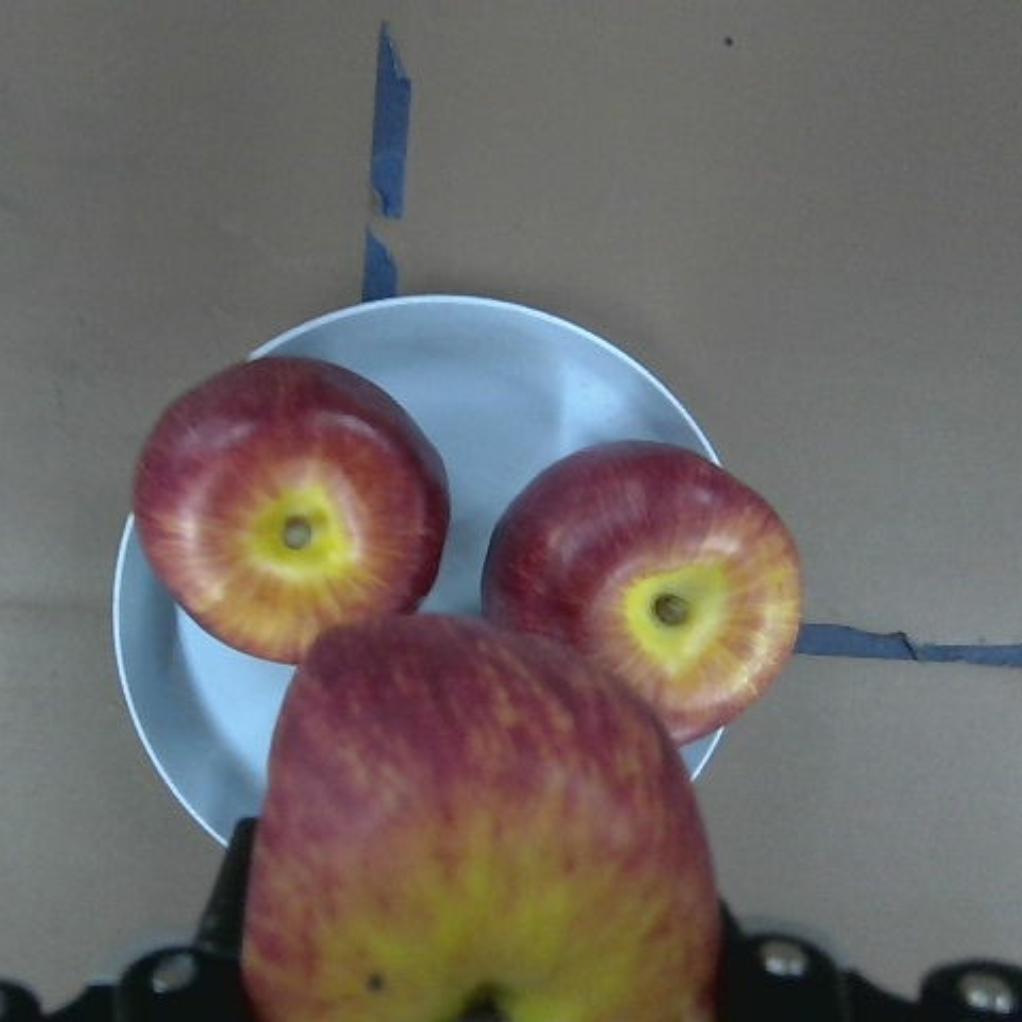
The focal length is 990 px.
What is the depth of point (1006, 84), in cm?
27.9
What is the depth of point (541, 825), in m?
0.109
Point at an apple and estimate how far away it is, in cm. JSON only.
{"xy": [484, 846], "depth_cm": 10.7}
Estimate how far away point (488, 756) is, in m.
0.113
